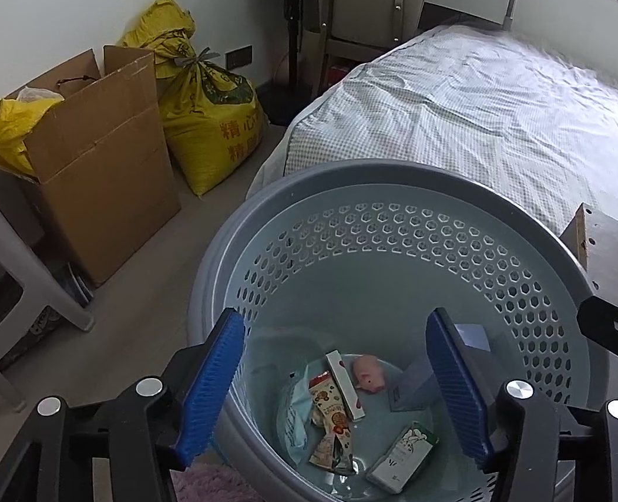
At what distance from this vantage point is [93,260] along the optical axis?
0.88 metres

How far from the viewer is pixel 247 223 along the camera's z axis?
0.701ft

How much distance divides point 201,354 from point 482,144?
0.57 metres

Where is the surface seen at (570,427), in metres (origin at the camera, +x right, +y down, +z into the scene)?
(0.059, 0.042, 0.060)

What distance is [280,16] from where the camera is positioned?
1.46m

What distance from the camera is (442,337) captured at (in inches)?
3.93

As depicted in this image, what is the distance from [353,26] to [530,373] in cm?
127.2

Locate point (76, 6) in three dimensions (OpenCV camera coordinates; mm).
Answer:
(-690, -684, 698)

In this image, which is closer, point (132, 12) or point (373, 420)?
point (373, 420)

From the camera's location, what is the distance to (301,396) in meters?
0.34

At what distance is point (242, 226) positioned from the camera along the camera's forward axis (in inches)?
8.25

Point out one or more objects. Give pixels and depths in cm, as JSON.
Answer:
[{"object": "small carton", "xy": [400, 458], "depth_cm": 32.8}]

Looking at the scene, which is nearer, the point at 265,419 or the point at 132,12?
the point at 265,419

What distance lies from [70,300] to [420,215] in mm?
875

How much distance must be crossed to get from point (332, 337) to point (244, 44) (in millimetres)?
1451

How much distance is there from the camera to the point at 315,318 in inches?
14.02

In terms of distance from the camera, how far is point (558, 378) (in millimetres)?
205

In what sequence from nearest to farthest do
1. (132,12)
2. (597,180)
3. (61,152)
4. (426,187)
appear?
1. (426,187)
2. (597,180)
3. (61,152)
4. (132,12)
